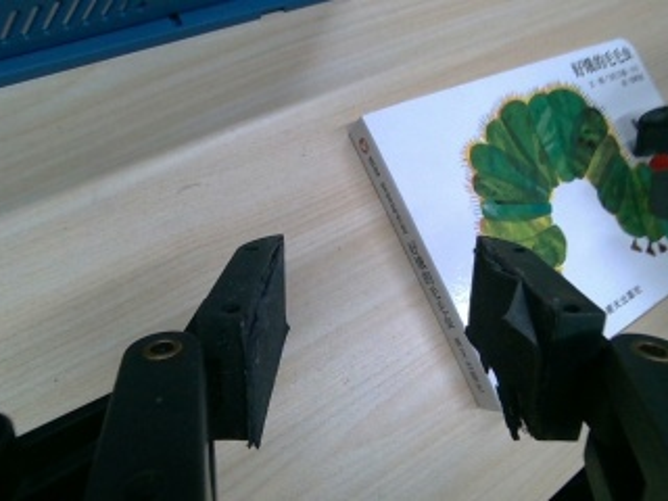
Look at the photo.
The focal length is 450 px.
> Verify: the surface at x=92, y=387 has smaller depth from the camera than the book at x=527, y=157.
Yes
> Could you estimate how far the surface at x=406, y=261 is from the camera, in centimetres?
About 18.7 centimetres from the camera.
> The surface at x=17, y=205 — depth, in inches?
That's 5.9 inches.
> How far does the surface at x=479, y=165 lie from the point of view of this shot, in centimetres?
The depth is 19.4 centimetres.
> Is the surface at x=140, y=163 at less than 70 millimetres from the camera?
No
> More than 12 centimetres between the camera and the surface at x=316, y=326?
Yes
